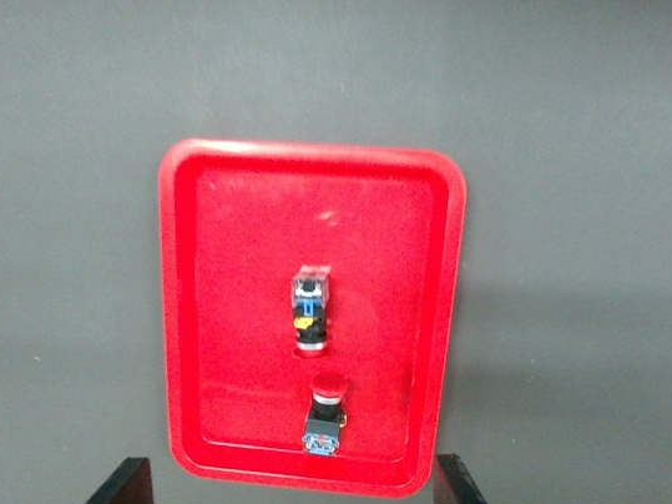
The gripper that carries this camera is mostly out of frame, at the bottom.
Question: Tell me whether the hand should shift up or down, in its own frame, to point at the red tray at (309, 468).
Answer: down

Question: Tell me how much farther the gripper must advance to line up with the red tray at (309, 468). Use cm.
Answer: 32.1

